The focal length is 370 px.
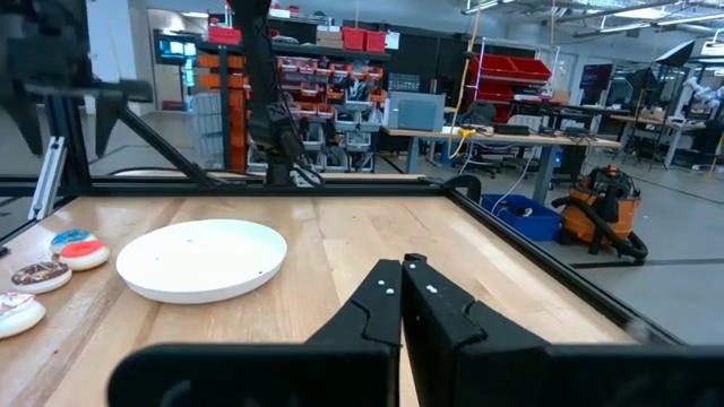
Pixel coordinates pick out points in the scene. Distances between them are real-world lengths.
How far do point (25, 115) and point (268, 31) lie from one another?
37.2 centimetres

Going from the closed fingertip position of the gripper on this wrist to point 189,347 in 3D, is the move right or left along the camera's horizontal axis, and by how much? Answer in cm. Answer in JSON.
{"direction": "left", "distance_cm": 2.7}

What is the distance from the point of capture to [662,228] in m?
2.834

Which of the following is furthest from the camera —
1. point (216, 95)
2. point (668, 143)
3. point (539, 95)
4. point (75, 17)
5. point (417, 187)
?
point (668, 143)

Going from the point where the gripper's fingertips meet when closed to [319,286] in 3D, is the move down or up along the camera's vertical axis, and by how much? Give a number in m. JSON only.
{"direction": "down", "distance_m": 0.078}

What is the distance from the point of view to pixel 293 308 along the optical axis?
389 mm

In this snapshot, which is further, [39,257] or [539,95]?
[539,95]

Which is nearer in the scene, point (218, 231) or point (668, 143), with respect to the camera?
point (218, 231)

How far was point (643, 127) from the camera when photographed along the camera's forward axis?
4.375 m

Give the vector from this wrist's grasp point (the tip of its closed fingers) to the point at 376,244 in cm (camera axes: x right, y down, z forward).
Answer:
(0.8, 4.2, 43.9)

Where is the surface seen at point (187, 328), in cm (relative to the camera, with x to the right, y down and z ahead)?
(-16.7, 11.8, 34.6)

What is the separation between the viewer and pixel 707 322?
170.2 centimetres

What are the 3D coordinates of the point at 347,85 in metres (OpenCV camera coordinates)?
(-0.105, -0.796, 2.454)

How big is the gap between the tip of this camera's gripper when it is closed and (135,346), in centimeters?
31.7

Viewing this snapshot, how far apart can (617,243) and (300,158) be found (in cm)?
228.8

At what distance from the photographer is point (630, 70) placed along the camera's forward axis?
4314 millimetres

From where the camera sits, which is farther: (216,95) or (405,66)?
(405,66)

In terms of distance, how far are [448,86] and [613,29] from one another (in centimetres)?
302.0

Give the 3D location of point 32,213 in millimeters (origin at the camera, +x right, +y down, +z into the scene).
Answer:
(-503, 14, 550)

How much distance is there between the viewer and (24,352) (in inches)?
12.03

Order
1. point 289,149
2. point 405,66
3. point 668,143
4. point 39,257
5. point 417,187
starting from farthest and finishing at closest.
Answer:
point 668,143 > point 405,66 > point 417,187 > point 289,149 > point 39,257

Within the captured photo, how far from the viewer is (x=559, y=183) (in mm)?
3622

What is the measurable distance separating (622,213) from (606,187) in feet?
0.632

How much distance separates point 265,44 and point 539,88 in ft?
10.688

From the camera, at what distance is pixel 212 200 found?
68.6 centimetres

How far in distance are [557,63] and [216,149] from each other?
4095mm

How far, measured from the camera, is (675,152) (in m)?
4.514
